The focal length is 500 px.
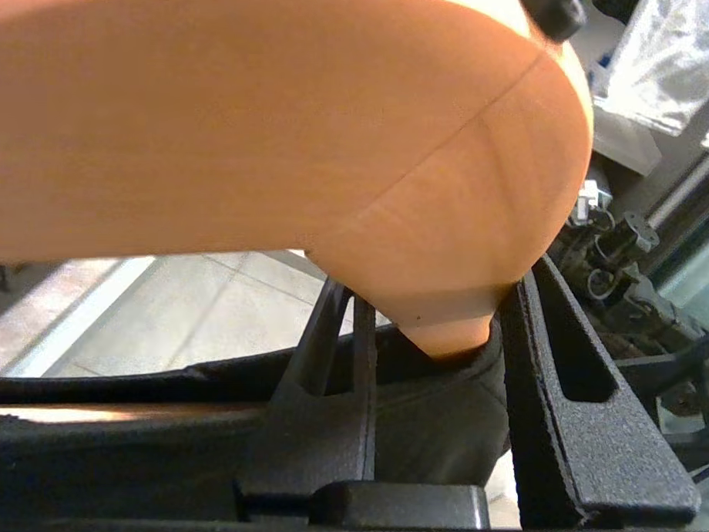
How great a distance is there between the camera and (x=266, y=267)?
2015 mm

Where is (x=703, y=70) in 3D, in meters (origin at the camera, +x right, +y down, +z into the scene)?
(0.532, -0.298, 0.724)

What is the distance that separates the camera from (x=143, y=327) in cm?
164.7

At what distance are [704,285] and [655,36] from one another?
99.7 centimetres

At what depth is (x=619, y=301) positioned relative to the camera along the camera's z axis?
2.016 ft

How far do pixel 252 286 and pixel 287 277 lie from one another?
16.3cm

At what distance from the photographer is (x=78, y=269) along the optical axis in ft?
4.513

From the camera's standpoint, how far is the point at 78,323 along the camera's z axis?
1470 mm

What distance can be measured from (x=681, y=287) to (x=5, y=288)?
182.2 cm

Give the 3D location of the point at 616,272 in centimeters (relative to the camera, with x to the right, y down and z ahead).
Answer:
(32.6, 0.8, 60.0)

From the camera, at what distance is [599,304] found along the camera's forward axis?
2.040 ft

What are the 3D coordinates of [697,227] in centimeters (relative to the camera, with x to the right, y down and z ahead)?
(98.2, -11.2, 135.9)

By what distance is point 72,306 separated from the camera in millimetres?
1322

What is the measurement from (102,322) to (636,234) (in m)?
1.514

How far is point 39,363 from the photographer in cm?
135.6

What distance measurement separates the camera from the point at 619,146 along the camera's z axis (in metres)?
1.472
